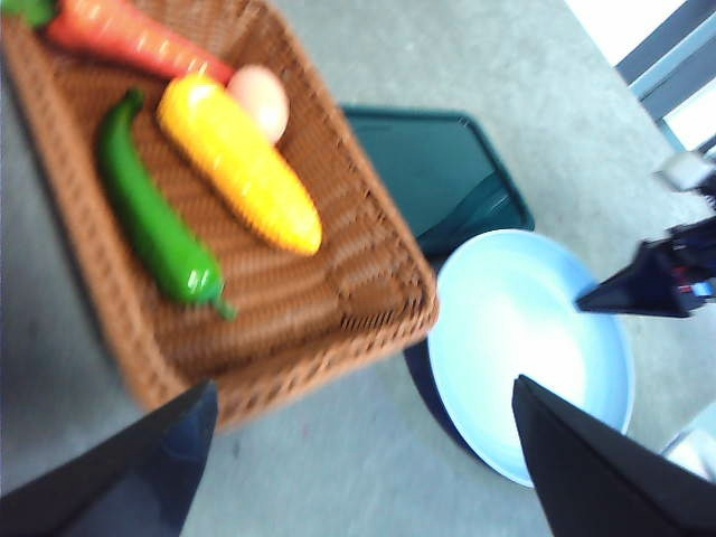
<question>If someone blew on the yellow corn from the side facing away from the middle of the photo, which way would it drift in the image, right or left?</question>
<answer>right</answer>
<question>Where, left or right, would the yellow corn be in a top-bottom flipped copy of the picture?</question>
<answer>left</answer>
